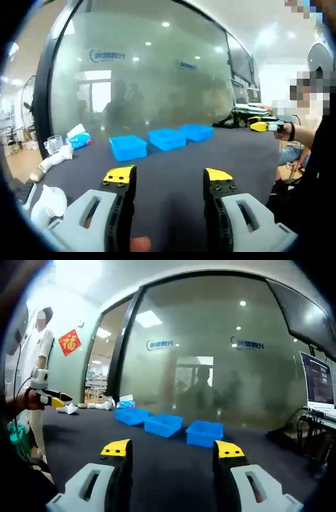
camera-to-spot at (257, 148) distance ... 13.4 inches.
further back: the tissue pack near (79, 139) or the spot at (207, 42) ... The spot at (207, 42).
the spot at (136, 47) depth (from camera) ... 24.2 inches.
the spot at (88, 123) distance to camera ... 20.2 inches.
